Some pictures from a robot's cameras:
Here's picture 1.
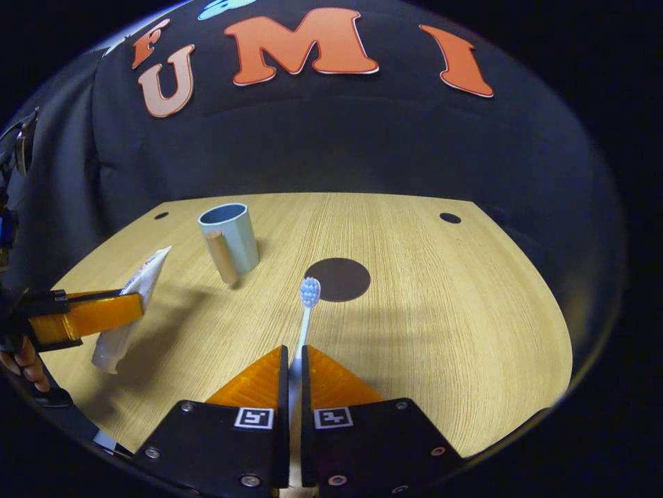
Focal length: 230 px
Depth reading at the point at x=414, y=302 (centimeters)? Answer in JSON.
{"estimate_cm": 25.6}
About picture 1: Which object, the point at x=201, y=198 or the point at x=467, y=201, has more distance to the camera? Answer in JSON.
{"estimate": "point at x=201, y=198"}
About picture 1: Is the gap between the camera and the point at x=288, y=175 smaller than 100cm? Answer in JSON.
{"estimate": true}
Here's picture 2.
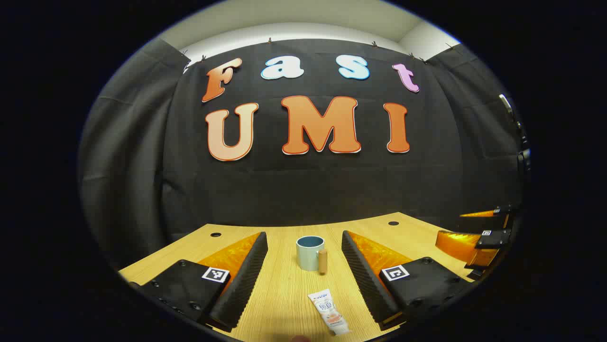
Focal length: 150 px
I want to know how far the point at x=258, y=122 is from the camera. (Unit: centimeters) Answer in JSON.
{"estimate_cm": 72.0}
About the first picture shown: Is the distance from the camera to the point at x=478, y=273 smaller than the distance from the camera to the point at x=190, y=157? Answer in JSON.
{"estimate": true}
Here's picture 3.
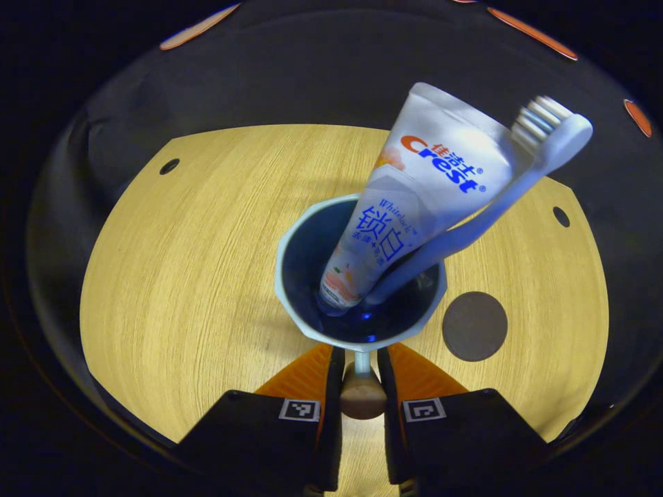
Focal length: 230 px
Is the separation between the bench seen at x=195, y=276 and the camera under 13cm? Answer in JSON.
{"estimate": false}
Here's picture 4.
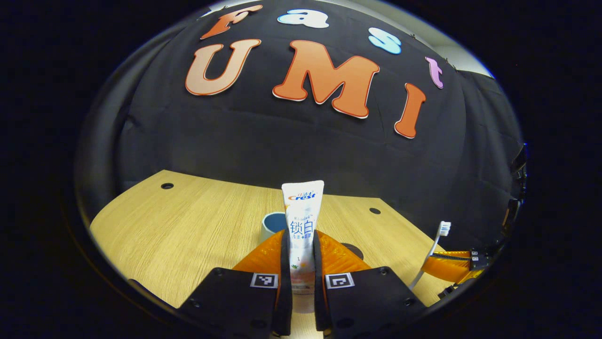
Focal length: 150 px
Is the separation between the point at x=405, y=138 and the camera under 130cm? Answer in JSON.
{"estimate": true}
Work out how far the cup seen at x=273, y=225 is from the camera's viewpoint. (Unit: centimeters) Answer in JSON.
{"estimate_cm": 31.1}
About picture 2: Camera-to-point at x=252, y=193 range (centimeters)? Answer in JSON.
{"estimate_cm": 73.6}
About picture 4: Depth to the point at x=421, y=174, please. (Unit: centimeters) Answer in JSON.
{"estimate_cm": 66.3}
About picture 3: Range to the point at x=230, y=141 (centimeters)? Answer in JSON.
{"estimate_cm": 39.5}
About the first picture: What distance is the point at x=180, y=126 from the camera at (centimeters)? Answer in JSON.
{"estimate_cm": 45.4}
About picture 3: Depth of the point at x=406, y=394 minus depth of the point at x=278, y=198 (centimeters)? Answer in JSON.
{"estimate_cm": -24.0}
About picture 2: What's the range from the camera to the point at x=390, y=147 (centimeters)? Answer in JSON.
{"estimate_cm": 69.0}
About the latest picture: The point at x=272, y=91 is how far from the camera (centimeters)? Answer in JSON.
{"estimate_cm": 46.4}
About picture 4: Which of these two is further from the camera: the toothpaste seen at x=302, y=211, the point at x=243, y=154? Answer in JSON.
{"estimate": "point at x=243, y=154"}
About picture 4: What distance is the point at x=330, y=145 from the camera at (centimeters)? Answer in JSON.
{"estimate_cm": 57.7}
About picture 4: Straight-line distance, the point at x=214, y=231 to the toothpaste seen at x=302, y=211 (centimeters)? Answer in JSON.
{"estimate_cm": 32.0}
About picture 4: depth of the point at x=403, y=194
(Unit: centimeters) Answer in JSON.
{"estimate_cm": 71.7}
